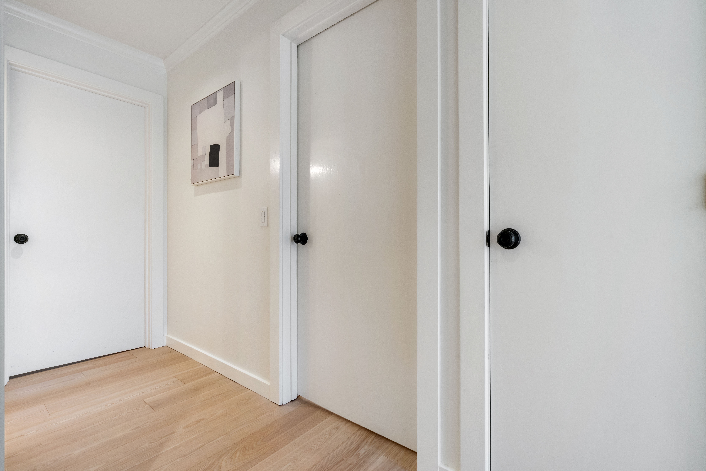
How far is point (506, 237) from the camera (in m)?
0.978
